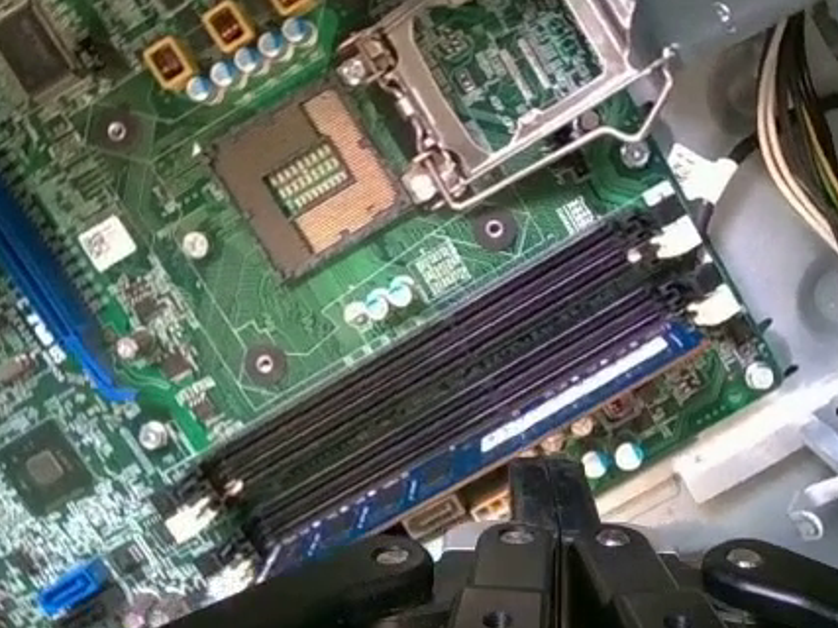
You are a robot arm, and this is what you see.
Input: To guide a person at the camera from the open processor socket at x=307, y=177 to the ram at x=519, y=422, do I say go right or left?
Output: right
Input: Which way, left or right in the camera view, would the open processor socket at x=307, y=177 need to slide to close the horizontal gap with the ram at x=519, y=422?
Output: right
